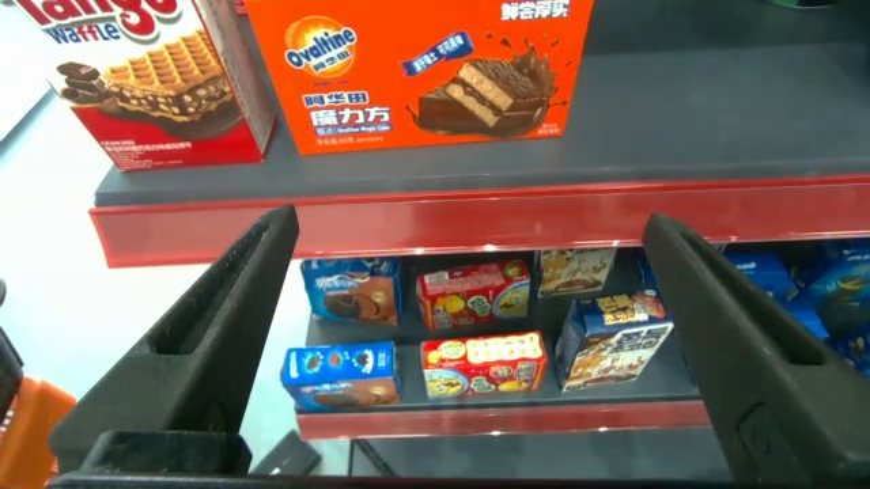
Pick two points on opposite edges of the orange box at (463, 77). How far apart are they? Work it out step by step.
Physical size ≈ 16.3 cm
Edges: (272, 77), (575, 77)
Apparent size = 575 − 272 = 303 px
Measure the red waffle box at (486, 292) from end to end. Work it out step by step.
Physical size ≈ 14.3 cm
Edges: (418, 301), (529, 287)
Apparent size = √((529 − 418)² + (301 − 287)²) = 112 px
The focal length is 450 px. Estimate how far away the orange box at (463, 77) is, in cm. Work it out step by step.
Distance from the camera = focal length × physical size / apparent size = 450 × 16.3 / 303 = 24.2 cm
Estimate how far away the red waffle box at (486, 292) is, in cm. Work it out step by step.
Distance from the camera = focal length × physical size / apparent size = 450 × 14.3 / 112 = 57.5 cm
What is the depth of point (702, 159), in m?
0.267
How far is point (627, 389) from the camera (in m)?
0.571
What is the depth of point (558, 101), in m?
0.259
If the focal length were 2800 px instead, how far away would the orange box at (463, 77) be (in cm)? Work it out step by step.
Distance from the camera = focal length × physical size / apparent size = 2800 × 16.3 / 303 = 150.6 cm
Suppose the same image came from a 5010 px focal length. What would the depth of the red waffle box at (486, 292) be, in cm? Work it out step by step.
Distance from the camera = focal length × physical size / apparent size = 5010 × 14.3 / 112 = 639.7 cm
